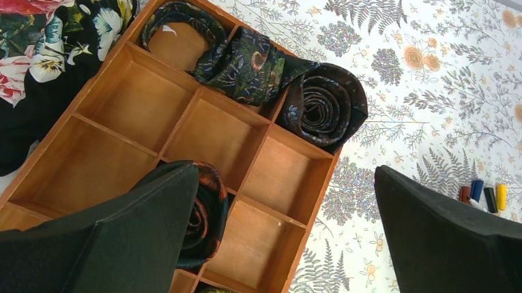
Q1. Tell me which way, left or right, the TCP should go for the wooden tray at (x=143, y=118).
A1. left

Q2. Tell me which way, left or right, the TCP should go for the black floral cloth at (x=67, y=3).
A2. left

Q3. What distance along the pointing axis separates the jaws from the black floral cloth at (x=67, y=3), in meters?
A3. 0.155

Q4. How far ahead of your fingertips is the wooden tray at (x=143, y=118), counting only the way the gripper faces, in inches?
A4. 5.3

